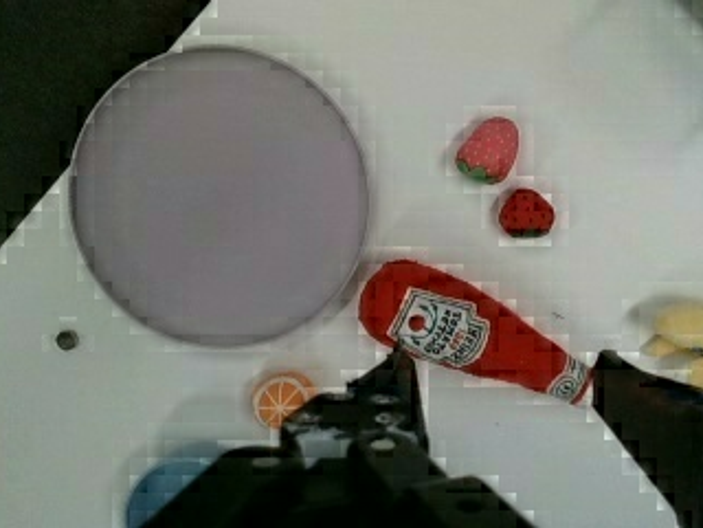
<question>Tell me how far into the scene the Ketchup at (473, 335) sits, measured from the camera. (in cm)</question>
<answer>About 52.5 cm</answer>
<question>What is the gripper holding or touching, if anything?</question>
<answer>Its jaws are around a red toy bottle with a white label, though it's not clear whether they are gripping it yet.</answer>
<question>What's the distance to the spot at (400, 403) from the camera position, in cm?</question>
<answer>About 13.0 cm</answer>
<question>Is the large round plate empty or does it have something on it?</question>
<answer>Empty</answer>
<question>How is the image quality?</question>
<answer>Low resolution, with blocky compression marks</answer>
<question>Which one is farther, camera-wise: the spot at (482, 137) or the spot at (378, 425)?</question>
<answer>The spot at (482, 137)</answer>
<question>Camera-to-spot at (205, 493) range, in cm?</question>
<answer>About 9.8 cm</answer>
